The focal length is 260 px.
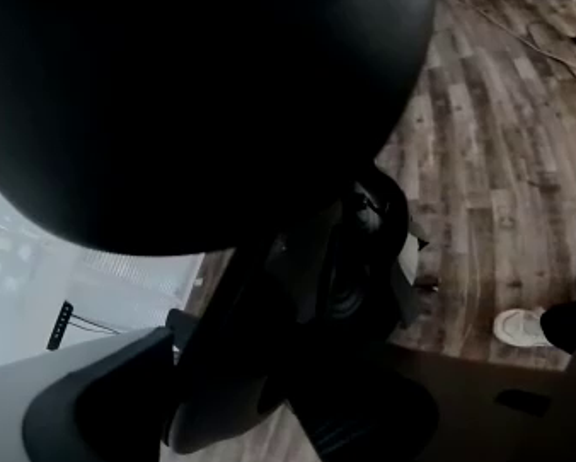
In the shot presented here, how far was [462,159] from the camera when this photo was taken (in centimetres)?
107.0

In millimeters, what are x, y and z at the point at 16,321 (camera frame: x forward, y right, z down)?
(727, -1173, 445)

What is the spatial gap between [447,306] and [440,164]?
61.9 cm

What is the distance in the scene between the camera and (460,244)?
3.144 feet

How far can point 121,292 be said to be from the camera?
3.503ft

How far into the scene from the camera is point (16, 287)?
0.735m

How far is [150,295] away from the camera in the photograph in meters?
1.244

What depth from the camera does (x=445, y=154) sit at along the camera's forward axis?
1123 millimetres

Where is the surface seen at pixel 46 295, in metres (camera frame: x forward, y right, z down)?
(0.854, -1.087, 0.331)

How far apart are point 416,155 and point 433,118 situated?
9.80 inches

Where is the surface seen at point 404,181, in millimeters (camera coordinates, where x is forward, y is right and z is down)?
(1184, 554, -223)

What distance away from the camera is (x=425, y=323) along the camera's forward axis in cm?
91.4

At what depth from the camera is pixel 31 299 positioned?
793 millimetres

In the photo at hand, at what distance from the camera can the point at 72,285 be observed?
2.787ft
